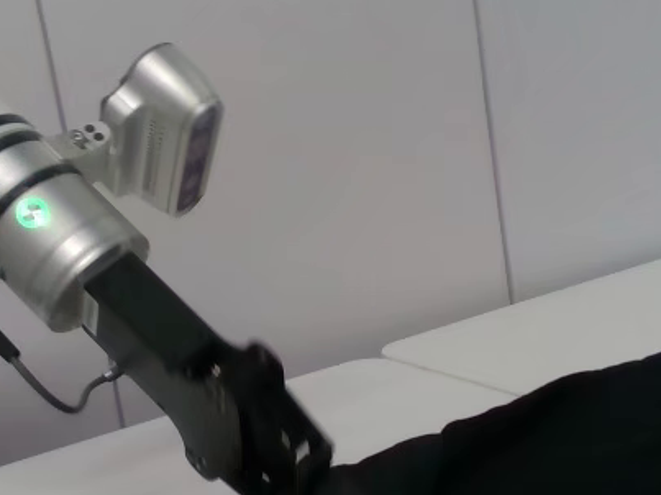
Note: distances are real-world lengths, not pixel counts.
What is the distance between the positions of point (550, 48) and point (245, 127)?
13.13 inches

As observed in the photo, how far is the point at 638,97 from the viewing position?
1043mm

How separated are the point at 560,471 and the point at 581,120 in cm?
53.4

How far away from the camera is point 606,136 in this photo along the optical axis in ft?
3.373

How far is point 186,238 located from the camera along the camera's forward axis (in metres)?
0.829

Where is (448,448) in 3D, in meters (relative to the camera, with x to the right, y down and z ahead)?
(0.071, 0.120, 0.601)

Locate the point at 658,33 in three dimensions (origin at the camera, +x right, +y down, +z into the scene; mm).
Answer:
(339, -222, 1047)

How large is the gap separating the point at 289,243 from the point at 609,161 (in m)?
0.369

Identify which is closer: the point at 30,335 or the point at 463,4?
the point at 30,335

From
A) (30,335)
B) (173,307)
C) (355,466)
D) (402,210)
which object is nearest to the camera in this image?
(173,307)

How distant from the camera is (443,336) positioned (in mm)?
879

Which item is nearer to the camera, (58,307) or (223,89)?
(58,307)

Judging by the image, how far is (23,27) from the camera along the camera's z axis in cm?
75.7

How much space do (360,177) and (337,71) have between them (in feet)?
0.321

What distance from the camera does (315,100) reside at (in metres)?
0.872

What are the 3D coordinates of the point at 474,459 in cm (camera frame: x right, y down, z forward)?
(8.3, 12.3, 58.2)

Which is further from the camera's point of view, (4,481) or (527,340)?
(527,340)

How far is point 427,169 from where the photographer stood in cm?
93.2

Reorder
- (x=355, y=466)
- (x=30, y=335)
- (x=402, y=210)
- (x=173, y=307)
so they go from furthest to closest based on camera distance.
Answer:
1. (x=402, y=210)
2. (x=30, y=335)
3. (x=355, y=466)
4. (x=173, y=307)

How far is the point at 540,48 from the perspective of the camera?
0.979 m

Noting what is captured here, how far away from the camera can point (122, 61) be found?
79.3 centimetres

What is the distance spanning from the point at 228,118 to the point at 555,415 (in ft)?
1.215

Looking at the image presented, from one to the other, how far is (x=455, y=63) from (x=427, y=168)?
0.102 meters
